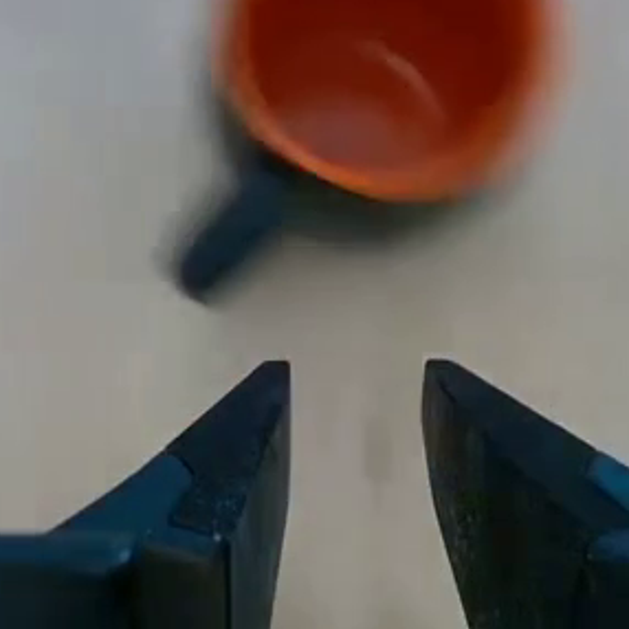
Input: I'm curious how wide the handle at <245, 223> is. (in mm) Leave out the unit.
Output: 24
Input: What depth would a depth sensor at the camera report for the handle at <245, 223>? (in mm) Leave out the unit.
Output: 282
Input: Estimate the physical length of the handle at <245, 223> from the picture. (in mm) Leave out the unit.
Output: 59
